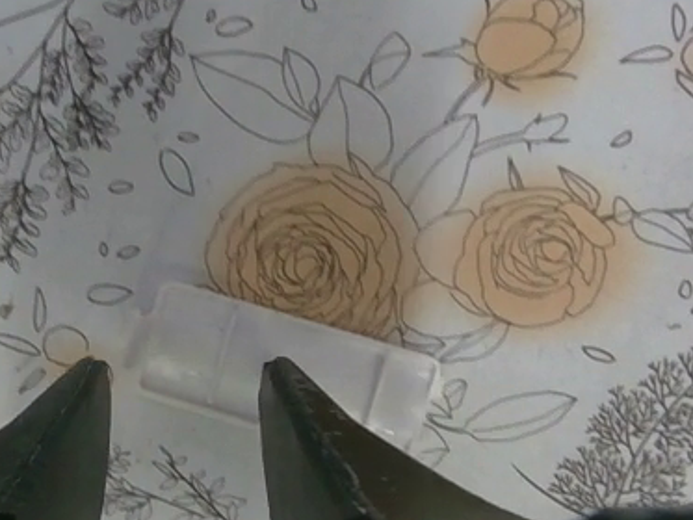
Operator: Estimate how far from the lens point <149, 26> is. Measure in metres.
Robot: 0.146 m
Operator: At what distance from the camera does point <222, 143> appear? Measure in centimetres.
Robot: 15.0 cm
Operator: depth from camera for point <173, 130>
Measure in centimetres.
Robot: 14.9 cm
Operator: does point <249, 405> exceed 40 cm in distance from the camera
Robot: No
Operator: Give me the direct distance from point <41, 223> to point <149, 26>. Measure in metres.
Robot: 0.043 m
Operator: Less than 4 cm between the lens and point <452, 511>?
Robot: No
